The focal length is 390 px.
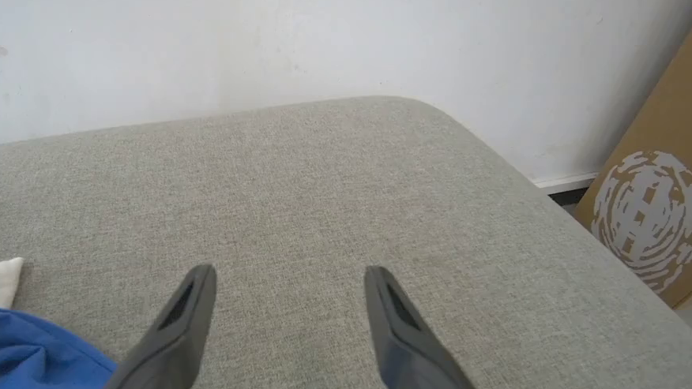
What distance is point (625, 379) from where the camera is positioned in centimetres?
19.6

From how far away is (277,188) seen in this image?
267mm

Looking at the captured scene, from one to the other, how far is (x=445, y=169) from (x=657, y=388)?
0.182m

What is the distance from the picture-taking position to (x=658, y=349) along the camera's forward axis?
215mm

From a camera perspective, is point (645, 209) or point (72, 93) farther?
point (645, 209)

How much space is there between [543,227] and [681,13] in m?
0.571

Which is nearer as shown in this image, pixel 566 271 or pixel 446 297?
pixel 446 297

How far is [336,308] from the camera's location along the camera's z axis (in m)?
0.195

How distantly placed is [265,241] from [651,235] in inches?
27.27

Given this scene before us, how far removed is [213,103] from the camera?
1.539 feet

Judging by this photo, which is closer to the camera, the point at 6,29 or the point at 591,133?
the point at 6,29

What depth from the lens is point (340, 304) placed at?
19.7 centimetres

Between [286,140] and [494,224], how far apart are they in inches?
6.66

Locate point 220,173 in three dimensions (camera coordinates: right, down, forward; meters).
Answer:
(-0.092, -0.016, 0.277)

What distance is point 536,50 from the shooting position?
1.920 ft

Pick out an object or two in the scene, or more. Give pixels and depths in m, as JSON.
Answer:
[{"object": "white wall", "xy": [183, 23], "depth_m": 0.404}]

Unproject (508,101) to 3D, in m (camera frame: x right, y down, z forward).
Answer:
(0.236, -0.136, 0.627)

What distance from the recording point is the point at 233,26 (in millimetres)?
424
